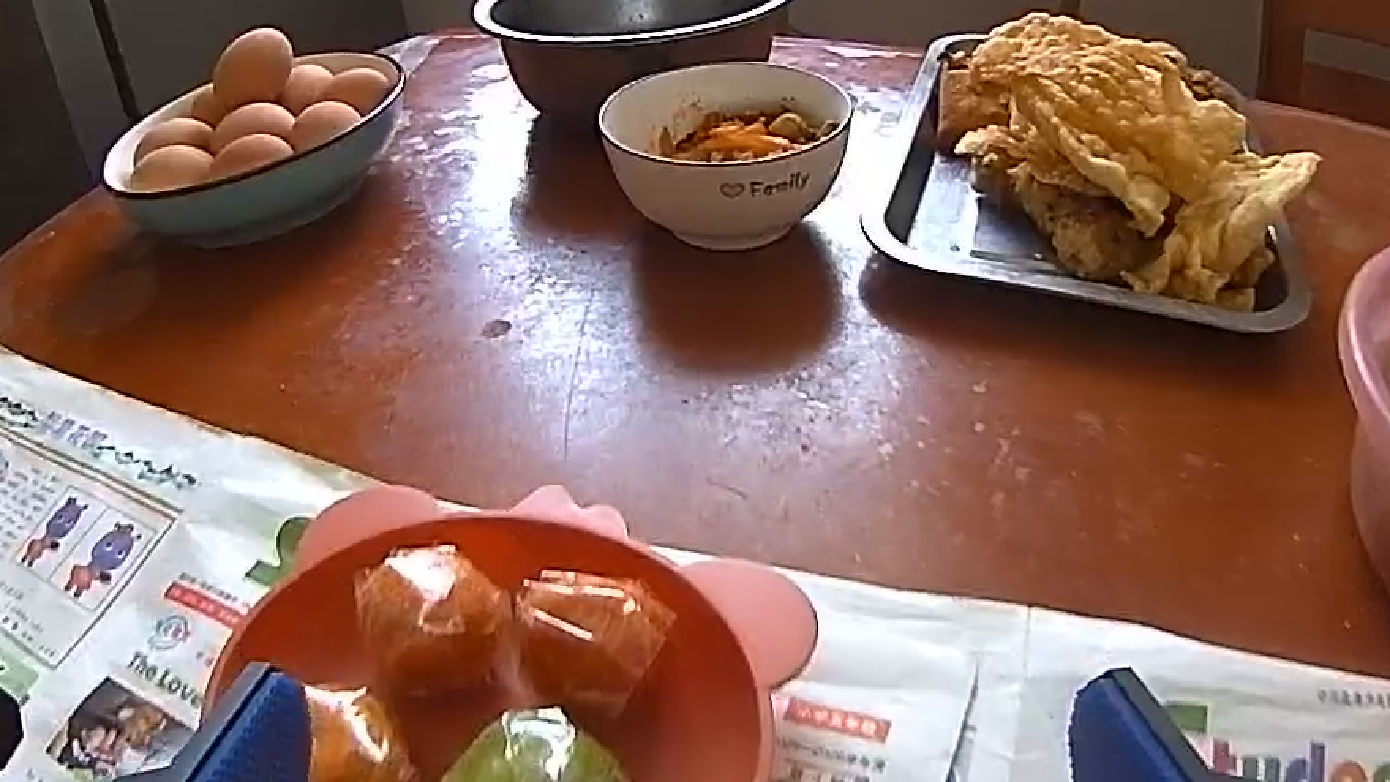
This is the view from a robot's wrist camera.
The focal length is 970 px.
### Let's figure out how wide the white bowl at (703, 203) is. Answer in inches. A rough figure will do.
Roughly 4 in.

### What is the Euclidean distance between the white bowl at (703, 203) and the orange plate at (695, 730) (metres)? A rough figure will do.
About 0.23 m apart.

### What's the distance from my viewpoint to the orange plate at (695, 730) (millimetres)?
The camera is 246 mm from the orange plate at (695, 730).

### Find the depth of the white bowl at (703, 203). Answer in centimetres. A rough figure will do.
40 cm, roughly.

